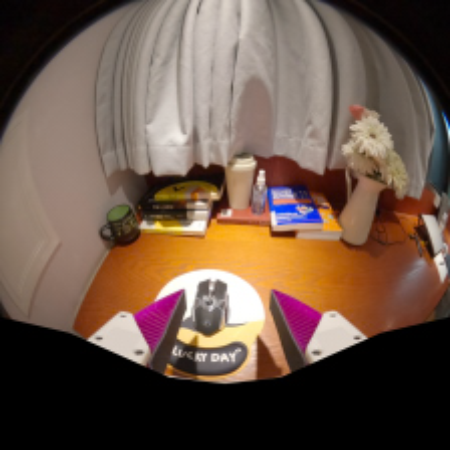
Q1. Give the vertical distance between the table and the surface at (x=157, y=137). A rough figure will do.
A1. It's 282 millimetres up.

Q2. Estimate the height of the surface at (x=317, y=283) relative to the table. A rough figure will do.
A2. It's 0 millimetres up.

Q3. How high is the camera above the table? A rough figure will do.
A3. The camera is at 345 millimetres.

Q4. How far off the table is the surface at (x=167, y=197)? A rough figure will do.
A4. Its height is 81 millimetres.

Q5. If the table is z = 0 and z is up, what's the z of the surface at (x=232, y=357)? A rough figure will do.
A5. It's 20 millimetres up.

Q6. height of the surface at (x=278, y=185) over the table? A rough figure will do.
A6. Its height is 55 millimetres.

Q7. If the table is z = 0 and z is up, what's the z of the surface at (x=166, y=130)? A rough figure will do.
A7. It's 294 millimetres up.

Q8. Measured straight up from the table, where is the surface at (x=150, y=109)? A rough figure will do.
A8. It's 353 millimetres up.

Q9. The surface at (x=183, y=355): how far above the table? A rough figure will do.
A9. It's 18 millimetres up.

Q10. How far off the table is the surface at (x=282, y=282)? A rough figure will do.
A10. It's 0 millimetres up.

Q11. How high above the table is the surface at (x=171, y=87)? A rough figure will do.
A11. It's 400 millimetres up.

